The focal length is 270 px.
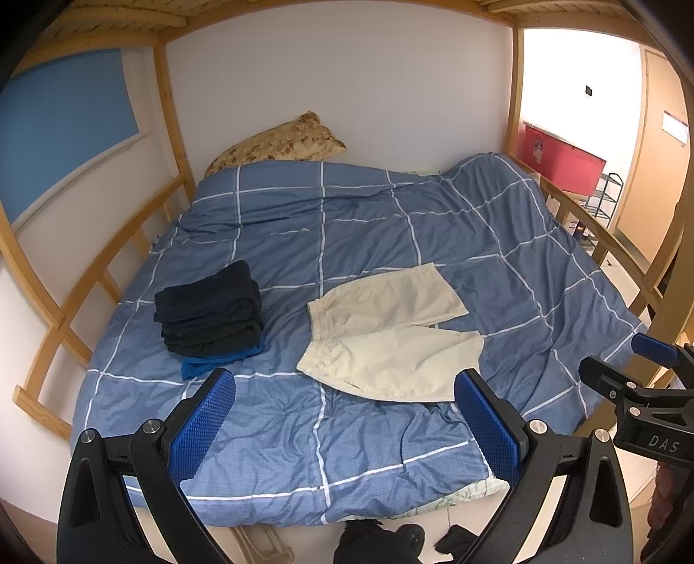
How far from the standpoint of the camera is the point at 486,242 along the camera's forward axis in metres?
0.850

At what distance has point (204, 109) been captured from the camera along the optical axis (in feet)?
3.320

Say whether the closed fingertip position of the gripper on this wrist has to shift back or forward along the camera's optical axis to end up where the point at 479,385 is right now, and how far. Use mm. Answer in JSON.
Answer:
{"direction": "back", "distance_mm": 36}

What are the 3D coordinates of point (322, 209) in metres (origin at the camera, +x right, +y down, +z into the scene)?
(-0.086, -0.336, 1.023)

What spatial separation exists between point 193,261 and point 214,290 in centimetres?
39.4

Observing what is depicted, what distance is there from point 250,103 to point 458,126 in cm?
110.8

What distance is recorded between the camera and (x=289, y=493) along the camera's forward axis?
0.360 meters

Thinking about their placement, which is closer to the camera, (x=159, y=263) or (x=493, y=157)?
(x=159, y=263)

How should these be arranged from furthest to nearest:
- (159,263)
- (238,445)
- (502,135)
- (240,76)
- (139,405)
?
(502,135)
(240,76)
(159,263)
(139,405)
(238,445)

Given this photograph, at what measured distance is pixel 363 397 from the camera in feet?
1.684

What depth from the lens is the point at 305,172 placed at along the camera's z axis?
0.970 metres

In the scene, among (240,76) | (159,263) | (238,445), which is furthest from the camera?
(240,76)

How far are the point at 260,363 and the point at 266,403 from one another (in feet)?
0.341

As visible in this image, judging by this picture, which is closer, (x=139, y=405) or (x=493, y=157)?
(x=139, y=405)

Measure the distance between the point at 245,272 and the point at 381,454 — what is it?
482 mm

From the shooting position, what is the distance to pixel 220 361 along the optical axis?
0.575 m

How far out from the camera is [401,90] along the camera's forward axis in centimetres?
103.7

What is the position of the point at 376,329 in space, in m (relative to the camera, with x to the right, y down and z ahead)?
(0.077, 0.084, 0.633)

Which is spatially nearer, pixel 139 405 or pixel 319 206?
pixel 139 405

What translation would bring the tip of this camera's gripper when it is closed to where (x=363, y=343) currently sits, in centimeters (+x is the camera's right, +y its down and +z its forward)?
(4.2, 7.6, 46.8)

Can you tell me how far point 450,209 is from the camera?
1009mm

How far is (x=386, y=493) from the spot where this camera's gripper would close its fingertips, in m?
0.392

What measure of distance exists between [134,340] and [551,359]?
3.674 ft

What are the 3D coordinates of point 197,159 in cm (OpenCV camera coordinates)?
(-83.8, -76.6, 120.8)

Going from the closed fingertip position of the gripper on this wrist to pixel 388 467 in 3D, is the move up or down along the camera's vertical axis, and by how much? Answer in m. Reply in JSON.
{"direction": "down", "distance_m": 0.272}

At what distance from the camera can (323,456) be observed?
16.57 inches

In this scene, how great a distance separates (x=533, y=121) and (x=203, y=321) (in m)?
1.835
